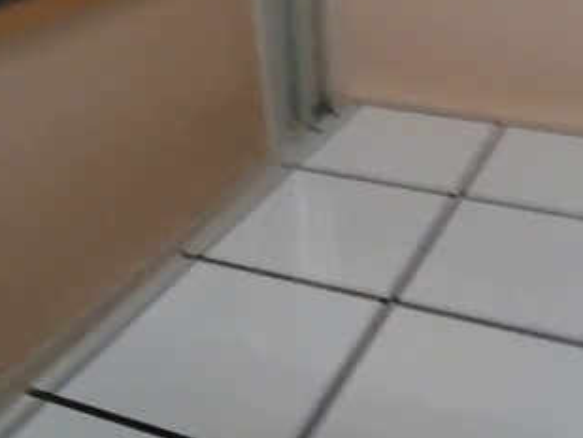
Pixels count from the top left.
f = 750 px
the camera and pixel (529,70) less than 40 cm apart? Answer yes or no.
no
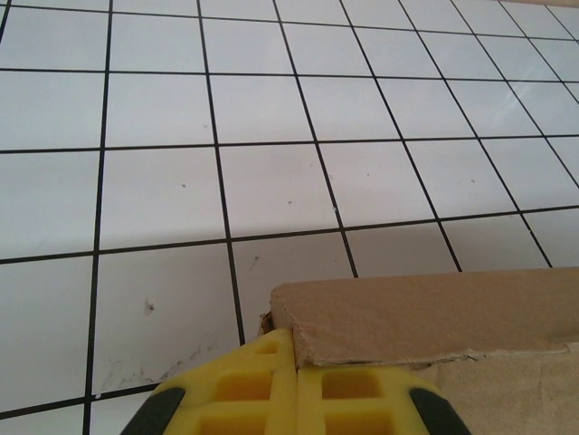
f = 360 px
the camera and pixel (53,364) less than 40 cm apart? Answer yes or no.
yes
